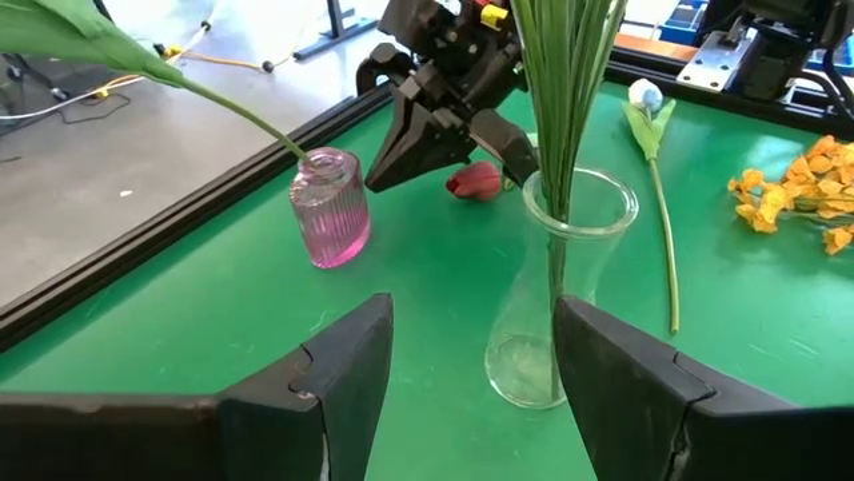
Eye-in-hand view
In the camera frame (x right, y up, z backward), what are the coordinates of the small pink bottle if the origin is placed at the point where the gripper's fingertips meet? Use centimetres. -8.4, 5.7, -20.1
What are the components, in centimetres, of the vector that starts at the fingertips and ends at the vase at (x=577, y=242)? Use camera axes x right, y up, z backward. 4.7, 2.0, -6.0
